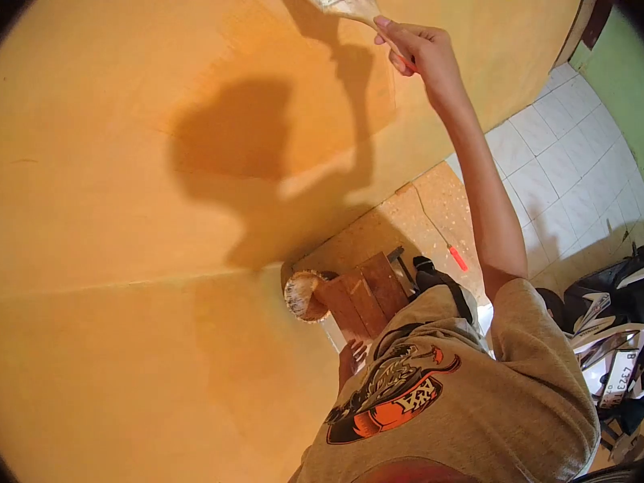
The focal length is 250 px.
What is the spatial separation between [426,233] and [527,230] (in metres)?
0.640

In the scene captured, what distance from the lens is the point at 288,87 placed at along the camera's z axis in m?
0.390

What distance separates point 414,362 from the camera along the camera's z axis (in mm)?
331

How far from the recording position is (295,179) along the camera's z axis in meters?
0.738

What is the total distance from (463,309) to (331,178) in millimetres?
620

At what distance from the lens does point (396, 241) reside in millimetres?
1403

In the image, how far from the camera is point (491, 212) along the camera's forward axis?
24.7cm

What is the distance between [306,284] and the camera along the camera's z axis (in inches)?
59.79

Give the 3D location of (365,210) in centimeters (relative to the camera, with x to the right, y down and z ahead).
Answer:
(25.7, -18.1, 144.3)

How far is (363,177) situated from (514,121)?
1.138m

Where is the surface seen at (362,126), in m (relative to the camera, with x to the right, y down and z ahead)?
(0.111, -0.320, 0.630)

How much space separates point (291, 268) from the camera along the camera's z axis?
1.704 m

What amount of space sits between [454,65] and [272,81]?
0.297 m

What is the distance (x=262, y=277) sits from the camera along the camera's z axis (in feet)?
4.405

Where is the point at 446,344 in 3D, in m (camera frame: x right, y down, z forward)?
(0.183, 0.150, 0.309)

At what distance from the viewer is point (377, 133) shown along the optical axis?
0.729 m

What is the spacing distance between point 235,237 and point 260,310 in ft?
1.273

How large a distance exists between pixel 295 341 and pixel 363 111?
40.75 inches
